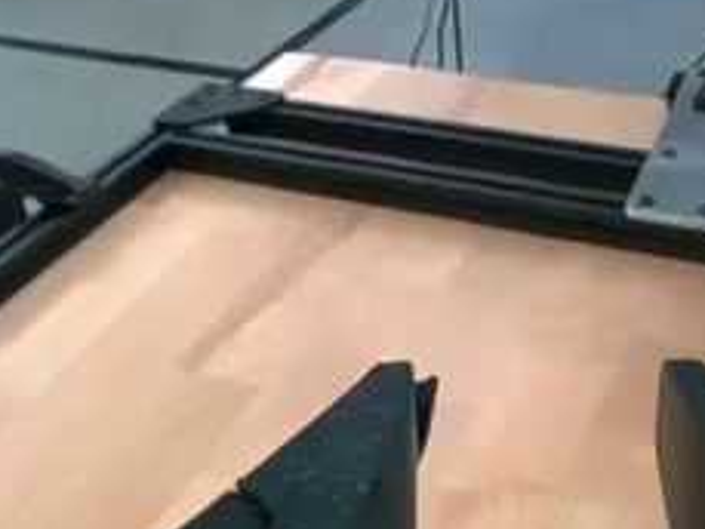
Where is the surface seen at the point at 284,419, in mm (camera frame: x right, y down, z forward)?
(-27, 64, 422)

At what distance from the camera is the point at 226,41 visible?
302.2 cm

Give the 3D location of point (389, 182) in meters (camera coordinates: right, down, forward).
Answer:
(0.021, -0.045, 0.547)

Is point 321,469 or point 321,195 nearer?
point 321,469

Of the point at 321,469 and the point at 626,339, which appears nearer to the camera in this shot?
the point at 321,469

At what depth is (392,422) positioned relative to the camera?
0.293 feet

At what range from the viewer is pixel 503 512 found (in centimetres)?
36.9

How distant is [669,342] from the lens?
0.436m

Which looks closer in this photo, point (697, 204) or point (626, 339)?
point (626, 339)

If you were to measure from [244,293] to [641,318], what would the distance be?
191mm

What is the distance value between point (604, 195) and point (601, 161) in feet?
0.104

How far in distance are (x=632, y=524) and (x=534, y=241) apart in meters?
0.187

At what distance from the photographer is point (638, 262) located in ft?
1.597

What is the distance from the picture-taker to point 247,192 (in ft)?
1.900

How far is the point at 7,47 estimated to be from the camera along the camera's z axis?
3.122 metres

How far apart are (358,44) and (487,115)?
2.342 metres

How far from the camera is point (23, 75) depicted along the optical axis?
9.681 feet

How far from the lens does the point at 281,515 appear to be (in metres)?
0.072

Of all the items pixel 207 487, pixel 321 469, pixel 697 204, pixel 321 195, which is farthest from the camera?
pixel 321 195

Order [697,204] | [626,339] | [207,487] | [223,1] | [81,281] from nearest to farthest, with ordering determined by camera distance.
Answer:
[207,487]
[626,339]
[697,204]
[81,281]
[223,1]

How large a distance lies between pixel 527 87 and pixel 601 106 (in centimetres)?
5.5

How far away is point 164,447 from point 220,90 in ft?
0.969

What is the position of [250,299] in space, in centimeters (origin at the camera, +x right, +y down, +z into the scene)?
(-4.8, 1.7, 49.4)
